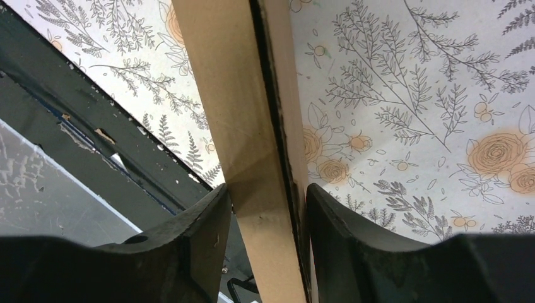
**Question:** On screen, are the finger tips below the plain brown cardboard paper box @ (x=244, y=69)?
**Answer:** yes

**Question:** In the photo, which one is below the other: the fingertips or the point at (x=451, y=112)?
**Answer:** the fingertips

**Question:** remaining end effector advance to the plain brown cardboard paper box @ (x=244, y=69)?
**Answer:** 0.8 cm

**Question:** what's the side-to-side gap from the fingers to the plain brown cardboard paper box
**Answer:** left 0.9 cm

